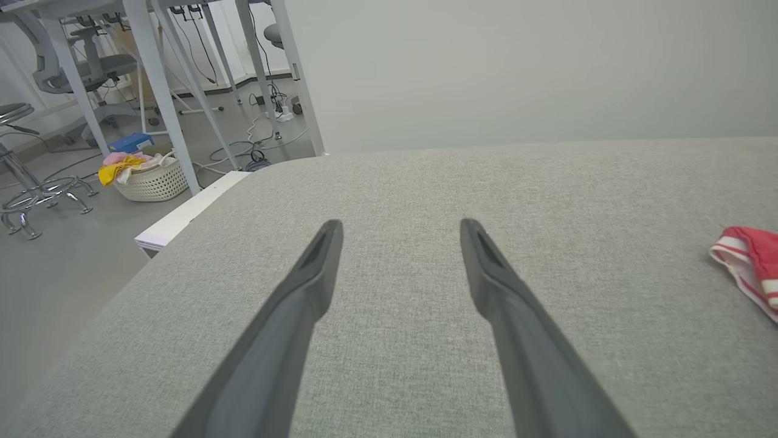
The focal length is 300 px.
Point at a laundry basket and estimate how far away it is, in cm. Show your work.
Position in the image: (155, 184)
Edge pixels: (146, 170), (155, 201)
Size in pixels = sqrt((155 - 146)^2 + (201 - 170)^2) = 32 px
Real size: about 13.5 cm
Depth = focal length * real size / size in pixels = 300 * 13.5 / 32 = 126.6 cm
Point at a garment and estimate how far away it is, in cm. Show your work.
Position in the image: (109, 171)
Edge pixels: (100, 179), (137, 156)
Size in pixels = sqrt((137 - 100)^2 + (179 - 156)^2) = 44 px
Real size: about 17.6 cm
Depth = focal length * real size / size in pixels = 300 * 17.6 / 44 = 120.0 cm
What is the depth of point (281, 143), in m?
1.598
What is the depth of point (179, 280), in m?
0.284
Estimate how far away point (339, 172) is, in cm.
40.7
